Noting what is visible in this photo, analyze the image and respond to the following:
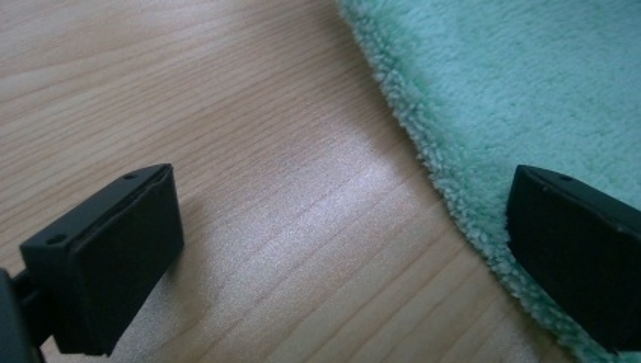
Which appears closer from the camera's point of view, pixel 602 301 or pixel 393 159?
pixel 602 301

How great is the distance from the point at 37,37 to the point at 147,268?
114 millimetres

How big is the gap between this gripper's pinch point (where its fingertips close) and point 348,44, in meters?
0.052

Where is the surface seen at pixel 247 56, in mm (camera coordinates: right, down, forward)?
(-28, -47, 123)

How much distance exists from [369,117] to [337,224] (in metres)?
0.040

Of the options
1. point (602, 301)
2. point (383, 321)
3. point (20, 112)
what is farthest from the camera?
point (20, 112)

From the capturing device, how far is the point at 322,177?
104 millimetres

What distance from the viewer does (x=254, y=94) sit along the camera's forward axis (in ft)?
0.379

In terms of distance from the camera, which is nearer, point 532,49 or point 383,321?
point 383,321

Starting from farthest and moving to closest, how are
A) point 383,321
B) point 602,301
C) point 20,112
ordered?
1. point 20,112
2. point 383,321
3. point 602,301

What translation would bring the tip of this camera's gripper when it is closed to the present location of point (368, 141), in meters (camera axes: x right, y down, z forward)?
(0.011, -0.009, 0.002)

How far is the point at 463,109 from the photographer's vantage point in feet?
0.327

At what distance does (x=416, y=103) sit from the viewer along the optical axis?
9.8 cm

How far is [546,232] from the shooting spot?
74mm

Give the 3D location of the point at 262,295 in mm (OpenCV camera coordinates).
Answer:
(-16, 31, 89)

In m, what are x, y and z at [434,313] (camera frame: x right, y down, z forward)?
(0.031, 0.036, 0.089)

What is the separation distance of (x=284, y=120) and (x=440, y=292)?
0.236ft

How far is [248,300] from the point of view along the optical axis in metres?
0.089

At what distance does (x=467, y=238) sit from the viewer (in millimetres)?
90

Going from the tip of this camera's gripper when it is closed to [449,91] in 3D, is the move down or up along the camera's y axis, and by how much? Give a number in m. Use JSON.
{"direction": "up", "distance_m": 0.023}

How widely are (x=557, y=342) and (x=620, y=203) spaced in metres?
0.039

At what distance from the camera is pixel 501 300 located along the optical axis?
3.54 inches

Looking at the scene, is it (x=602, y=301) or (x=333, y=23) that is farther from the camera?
(x=333, y=23)

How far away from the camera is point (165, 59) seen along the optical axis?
0.121 m

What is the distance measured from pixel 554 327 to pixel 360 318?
0.047 metres

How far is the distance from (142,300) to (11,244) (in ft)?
0.181

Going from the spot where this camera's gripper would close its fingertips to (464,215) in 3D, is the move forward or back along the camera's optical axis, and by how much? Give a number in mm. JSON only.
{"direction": "back", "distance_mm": 19}
